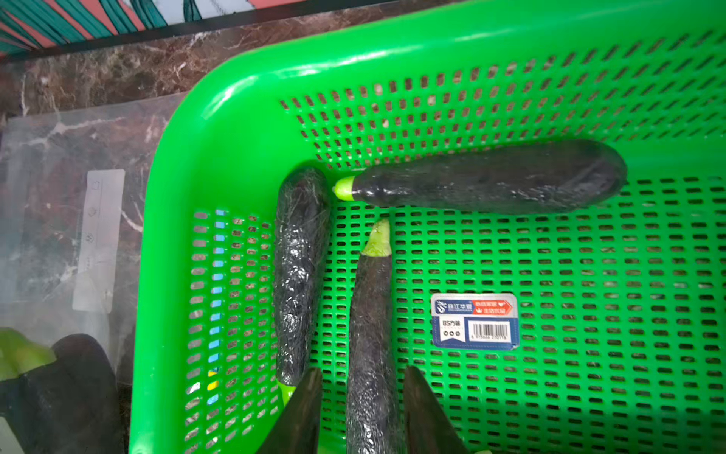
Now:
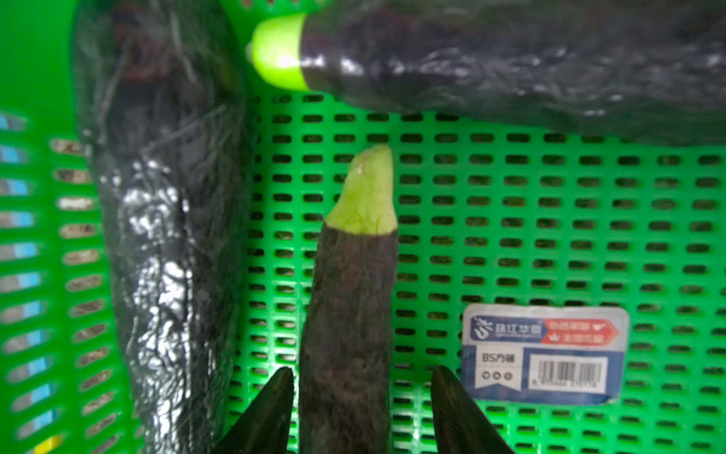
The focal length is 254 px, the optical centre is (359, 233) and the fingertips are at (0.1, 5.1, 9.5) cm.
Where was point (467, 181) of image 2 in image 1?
[427, 233]
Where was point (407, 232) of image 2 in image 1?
[400, 258]
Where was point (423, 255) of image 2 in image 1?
[408, 269]
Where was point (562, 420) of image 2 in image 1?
[491, 360]
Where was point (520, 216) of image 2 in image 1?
[454, 248]
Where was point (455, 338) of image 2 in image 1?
[428, 313]
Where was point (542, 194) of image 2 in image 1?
[463, 238]
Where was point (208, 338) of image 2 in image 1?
[310, 304]
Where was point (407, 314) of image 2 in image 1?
[402, 300]
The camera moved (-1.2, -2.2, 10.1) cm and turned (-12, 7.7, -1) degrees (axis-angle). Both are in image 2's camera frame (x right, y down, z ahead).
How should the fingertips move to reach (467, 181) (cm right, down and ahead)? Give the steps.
Same point in image 1: (427, 233)
Lens distortion: small
Without the rotation = (427, 233) rotated by (12, -7.7, 1) degrees = (393, 181)
Disparity in x = 393 − 467 = -74 px
Pixels from centre = 393 − 359 = 34 px
Depth = (focal length × move right − pixels from centre × move ahead) / disparity = (254 × (-1.2) − 34 × 10.1) / (-74) = (-304.8 − 343.4) / (-74) = -648.2 / (-74) = 8.8 cm
Right of the camera = (x − centre x) × depth / focal length = (467 − 359) × 8.8 / 254 = 3.7 cm
Down from the camera = (y − centre y) × depth / focal length = (181 − 233) × 8.8 / 254 = -1.8 cm
Offset = (right, down, depth) − fingertips = (3.7, -1.8, 8.8) − (0.1, 5.1, 9.5) = (3.6, -6.9, -0.7) cm
Between the fingers? no
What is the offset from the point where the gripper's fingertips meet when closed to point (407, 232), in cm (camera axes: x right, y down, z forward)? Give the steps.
Same point in image 1: (400, 258)
Lens distortion: small
Without the rotation = (400, 258) rotated by (12, -7.7, 1) degrees = (365, 205)
Disparity in x = 365 − 407 = -42 px
Pixels from centre = 365 − 359 = 6 px
Depth = (focal length × move right − pixels from centre × move ahead) / disparity = (254 × (-1.2) − 6 × 10.1) / (-42) = (-304.8 − 60.6) / (-42) = -365.4 / (-42) = 8.7 cm
Right of the camera = (x − centre x) × depth / focal length = (407 − 359) × 8.7 / 254 = 1.6 cm
Down from the camera = (y − centre y) × depth / focal length = (232 − 233) × 8.7 / 254 = 0.0 cm
Offset = (right, down, depth) − fingertips = (1.6, 0.0, 8.7) − (0.1, 5.1, 9.5) = (1.5, -5.1, -0.8) cm
Between the fingers? no
